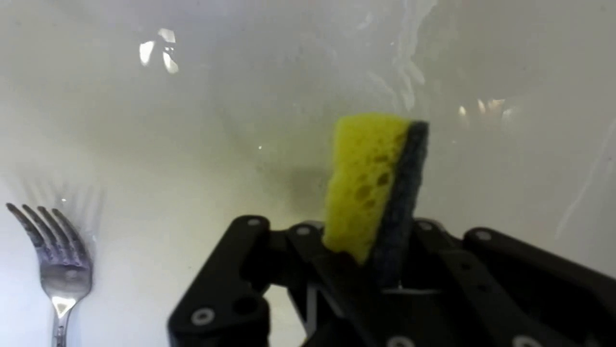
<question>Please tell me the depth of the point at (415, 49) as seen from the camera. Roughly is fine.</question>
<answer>It's 7 in away.</answer>
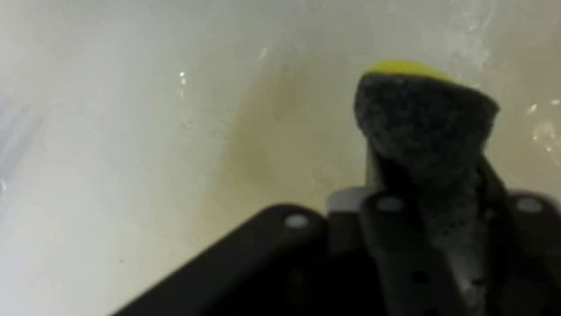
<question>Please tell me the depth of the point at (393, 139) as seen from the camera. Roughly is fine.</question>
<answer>It's 6 in away.</answer>
